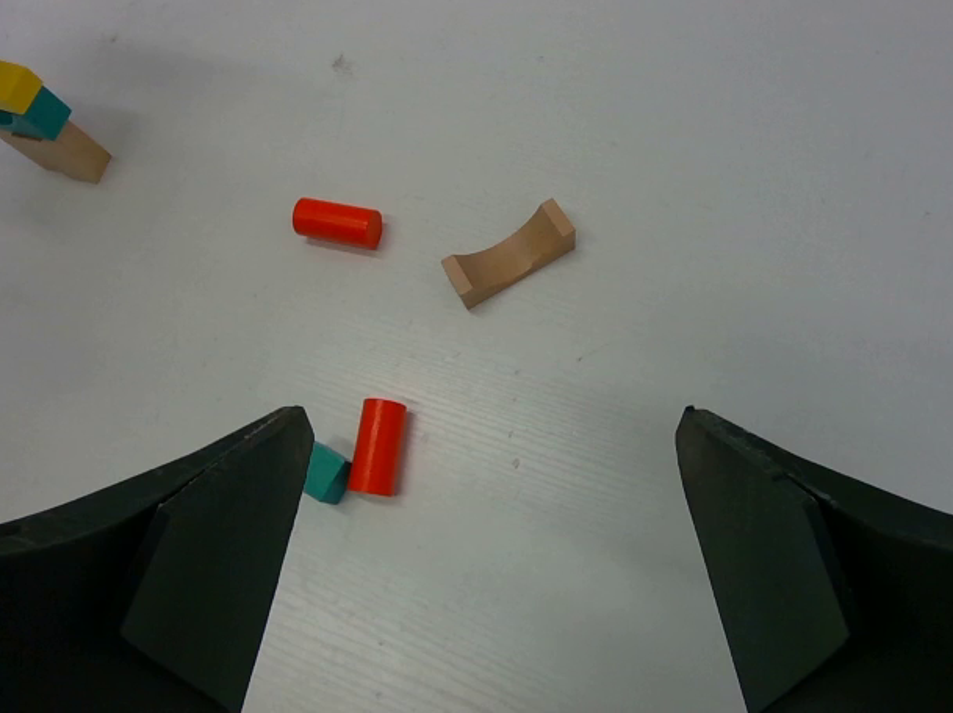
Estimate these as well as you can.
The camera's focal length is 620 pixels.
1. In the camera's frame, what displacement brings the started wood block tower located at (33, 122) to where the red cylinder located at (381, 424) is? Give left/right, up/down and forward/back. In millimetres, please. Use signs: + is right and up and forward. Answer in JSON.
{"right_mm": 216, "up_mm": -175, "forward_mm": -40}
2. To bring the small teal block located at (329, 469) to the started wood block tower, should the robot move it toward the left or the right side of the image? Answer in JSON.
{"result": "left"}
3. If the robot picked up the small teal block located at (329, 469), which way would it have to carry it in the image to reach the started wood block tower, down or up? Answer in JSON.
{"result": "up"}
